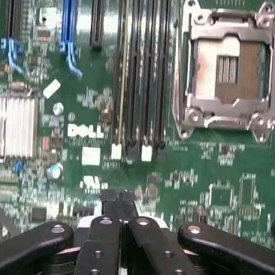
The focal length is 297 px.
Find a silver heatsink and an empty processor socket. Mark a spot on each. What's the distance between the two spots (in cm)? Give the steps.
Silver heatsink: at (4, 125), depth ~ 21.0 cm
Empty processor socket: at (230, 68), depth ~ 21.3 cm
Offset in the image plane ~ 16.8 cm
Depth offset = 21.3 - 21.0 = 0.3 cm
Straight-line distance = sqrt(offset in the image plane**2 + depth offset**2) = sqrt(16.8**2 + 0.3**2) = 16.8 cm
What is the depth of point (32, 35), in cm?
21.8
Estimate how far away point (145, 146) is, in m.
0.204
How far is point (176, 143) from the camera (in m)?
0.216
